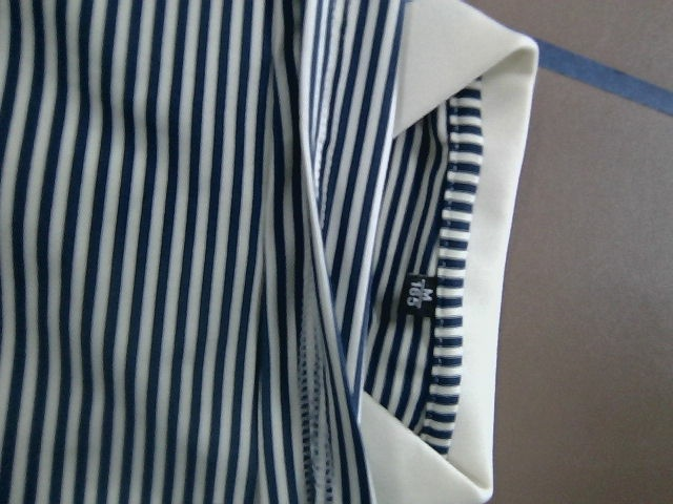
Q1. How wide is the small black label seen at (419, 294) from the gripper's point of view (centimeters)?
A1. 1.1 centimeters.

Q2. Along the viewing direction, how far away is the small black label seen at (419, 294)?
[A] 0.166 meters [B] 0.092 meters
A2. [A] 0.166 meters

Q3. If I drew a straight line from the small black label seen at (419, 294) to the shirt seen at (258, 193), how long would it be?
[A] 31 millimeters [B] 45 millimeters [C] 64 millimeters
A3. [C] 64 millimeters

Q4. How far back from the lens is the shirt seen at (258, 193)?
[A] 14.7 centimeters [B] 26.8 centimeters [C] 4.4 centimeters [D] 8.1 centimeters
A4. [A] 14.7 centimeters

